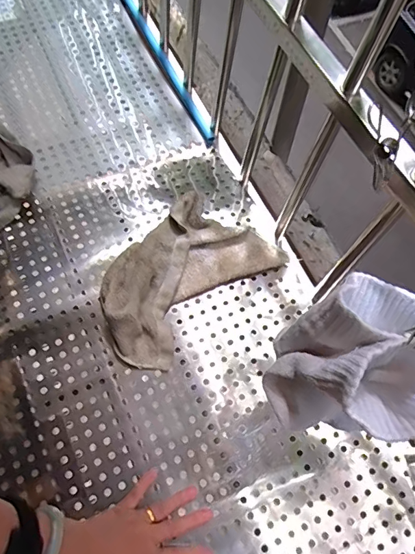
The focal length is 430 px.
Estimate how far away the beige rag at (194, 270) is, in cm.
61.6
